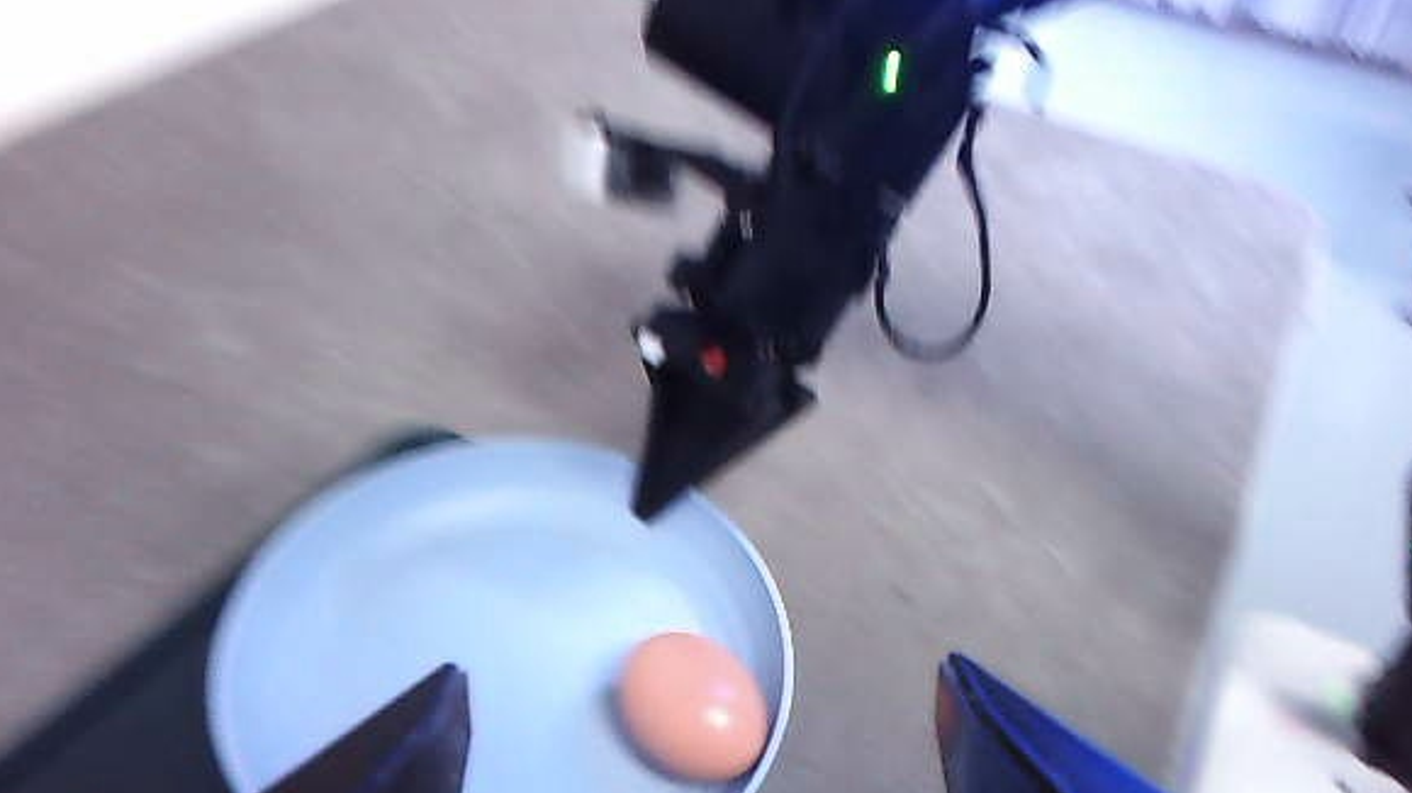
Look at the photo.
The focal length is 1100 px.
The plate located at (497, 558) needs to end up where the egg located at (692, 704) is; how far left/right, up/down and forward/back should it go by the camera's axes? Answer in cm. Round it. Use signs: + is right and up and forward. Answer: 9, -4, -8
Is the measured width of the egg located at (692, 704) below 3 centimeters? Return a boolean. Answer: False
